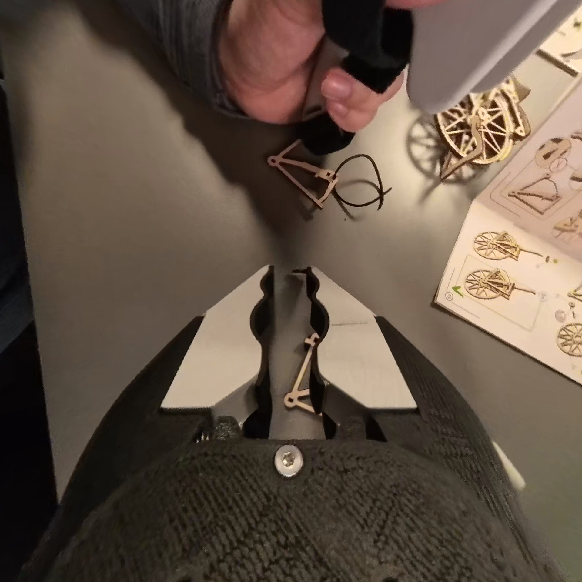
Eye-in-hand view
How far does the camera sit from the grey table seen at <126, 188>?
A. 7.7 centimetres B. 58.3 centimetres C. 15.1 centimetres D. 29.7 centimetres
C
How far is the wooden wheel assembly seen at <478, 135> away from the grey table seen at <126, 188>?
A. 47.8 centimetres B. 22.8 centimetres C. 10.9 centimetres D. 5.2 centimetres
B
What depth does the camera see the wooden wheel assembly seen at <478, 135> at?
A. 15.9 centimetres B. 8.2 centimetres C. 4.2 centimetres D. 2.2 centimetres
A
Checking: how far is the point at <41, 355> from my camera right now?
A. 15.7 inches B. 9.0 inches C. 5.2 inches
C
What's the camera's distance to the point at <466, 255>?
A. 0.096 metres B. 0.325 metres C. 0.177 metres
C
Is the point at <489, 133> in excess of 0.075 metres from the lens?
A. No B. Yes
B
